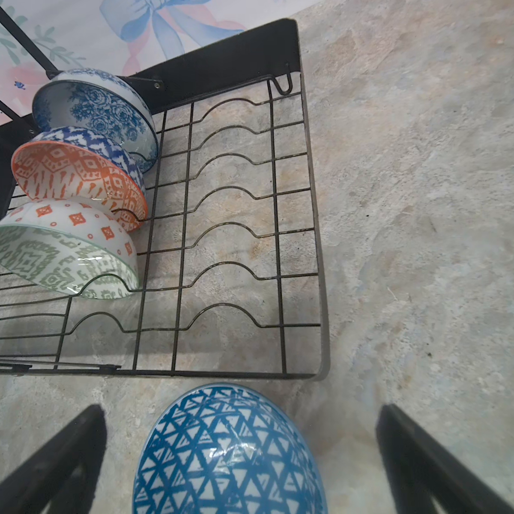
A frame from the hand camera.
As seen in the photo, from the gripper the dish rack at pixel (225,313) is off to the left.
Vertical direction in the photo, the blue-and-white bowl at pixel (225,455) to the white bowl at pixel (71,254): up.
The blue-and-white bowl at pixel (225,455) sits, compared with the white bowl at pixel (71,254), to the right in the photo.
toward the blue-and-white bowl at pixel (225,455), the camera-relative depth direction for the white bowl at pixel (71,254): closer
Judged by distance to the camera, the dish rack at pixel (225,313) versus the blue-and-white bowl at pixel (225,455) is farther.
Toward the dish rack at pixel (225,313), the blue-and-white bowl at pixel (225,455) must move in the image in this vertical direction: up.
